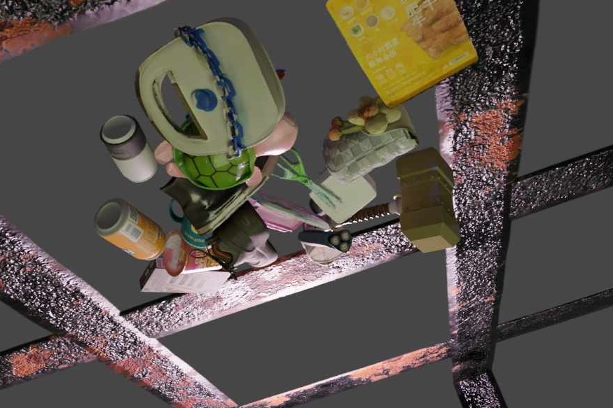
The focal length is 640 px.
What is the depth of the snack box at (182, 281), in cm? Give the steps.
Edge pixels: (142, 274), (228, 278)
True size ≈ 19.8 cm
Size in pixels = sqrt((228 - 142)^2 + (278 - 274)^2) = 86 px
Depth = focal length * true size / size in pixels = 640 * 19.8 / 86 = 147.3 cm
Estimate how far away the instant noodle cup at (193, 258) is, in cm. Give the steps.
Edge pixels: (167, 233), (218, 270)
True size ≈ 13.1 cm
Size in pixels = sqrt((218 - 167)^2 + (270 - 233)^2) = 63 px
Depth = focal length * true size / size in pixels = 640 * 13.1 / 63 = 133.1 cm
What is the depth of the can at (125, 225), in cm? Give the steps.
Edge pixels: (98, 209), (163, 250)
True size ≈ 14.6 cm
Size in pixels = sqrt((163 - 98)^2 + (250 - 209)^2) = 77 px
Depth = focal length * true size / size in pixels = 640 * 14.6 / 77 = 121.4 cm
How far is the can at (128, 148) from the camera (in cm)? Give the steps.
Edge pixels: (111, 117), (148, 180)
True size ≈ 12.1 cm
Size in pixels = sqrt((148 - 111)^2 + (180 - 117)^2) = 73 px
Depth = focal length * true size / size in pixels = 640 * 12.1 / 73 = 106.1 cm
